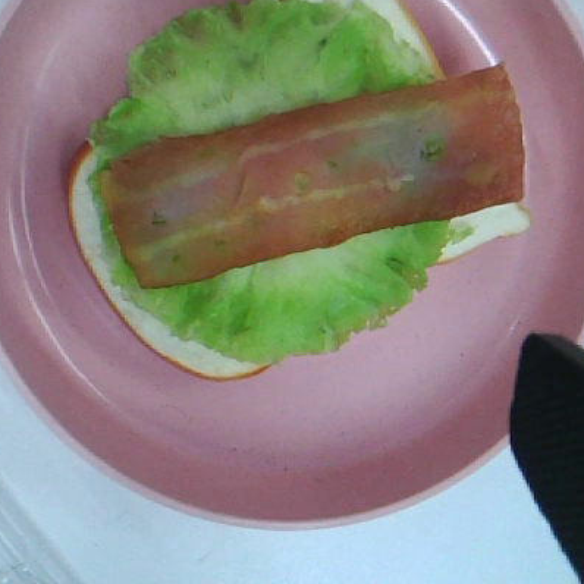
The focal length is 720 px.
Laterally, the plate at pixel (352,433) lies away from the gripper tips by 0.048m right.
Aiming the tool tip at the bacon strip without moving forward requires 0.027m right and 0.001m up.
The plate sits 0.257m from the camera.
